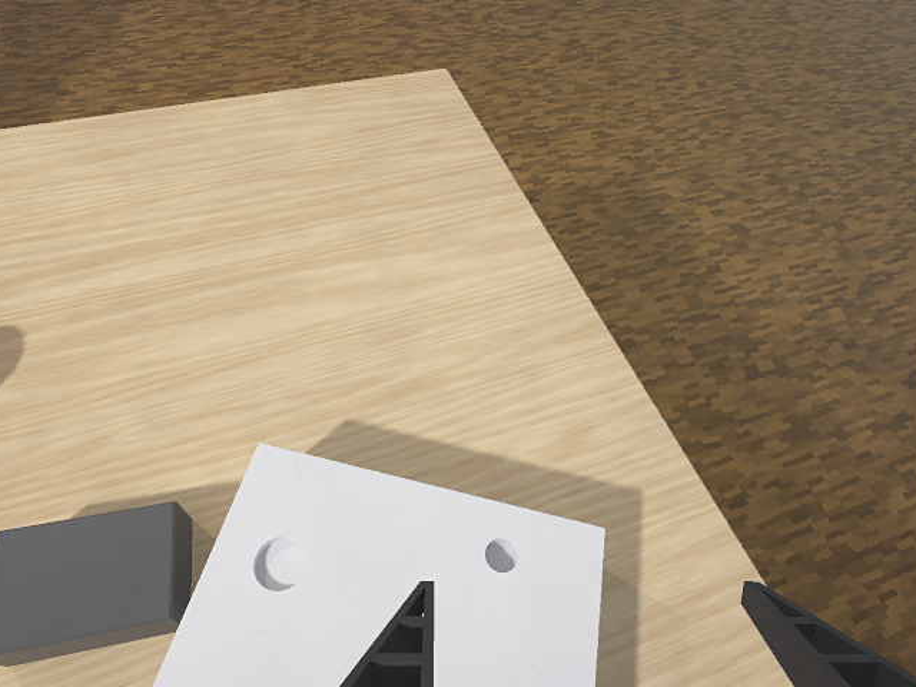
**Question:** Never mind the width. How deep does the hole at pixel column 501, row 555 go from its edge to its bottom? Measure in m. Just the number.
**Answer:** 0.013

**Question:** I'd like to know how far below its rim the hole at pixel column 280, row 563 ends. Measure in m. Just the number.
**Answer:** 0.005

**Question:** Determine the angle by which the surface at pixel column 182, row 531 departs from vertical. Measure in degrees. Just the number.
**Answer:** 0

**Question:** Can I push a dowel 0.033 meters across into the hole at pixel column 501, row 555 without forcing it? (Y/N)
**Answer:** N

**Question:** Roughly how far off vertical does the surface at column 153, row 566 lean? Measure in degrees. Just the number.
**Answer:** 90

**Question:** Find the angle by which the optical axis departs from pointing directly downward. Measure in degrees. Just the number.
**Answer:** 34

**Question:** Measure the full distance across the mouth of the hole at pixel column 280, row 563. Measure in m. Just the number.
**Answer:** 0.024

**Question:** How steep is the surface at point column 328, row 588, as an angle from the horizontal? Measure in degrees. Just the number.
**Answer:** 0

